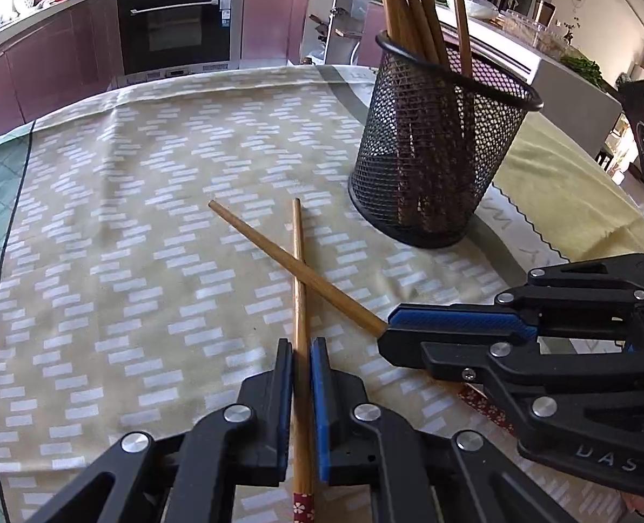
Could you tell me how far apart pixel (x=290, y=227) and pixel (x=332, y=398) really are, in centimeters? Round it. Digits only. 10
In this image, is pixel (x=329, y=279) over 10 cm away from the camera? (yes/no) Yes
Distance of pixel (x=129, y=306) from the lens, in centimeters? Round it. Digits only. 13
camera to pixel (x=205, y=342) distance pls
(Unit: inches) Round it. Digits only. 5
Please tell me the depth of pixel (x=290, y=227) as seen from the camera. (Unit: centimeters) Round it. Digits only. 17
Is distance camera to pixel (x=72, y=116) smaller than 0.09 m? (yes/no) No
